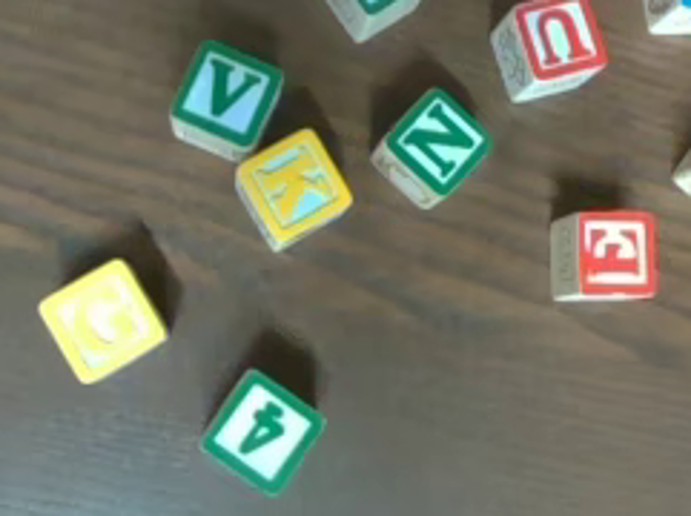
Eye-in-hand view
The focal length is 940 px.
[request] The green block seen at (x=265, y=431) width?
[reply] Around 3.1 cm.
[request] Estimate the camera's range to the green block seen at (x=265, y=431).
[reply] Around 30.0 cm.
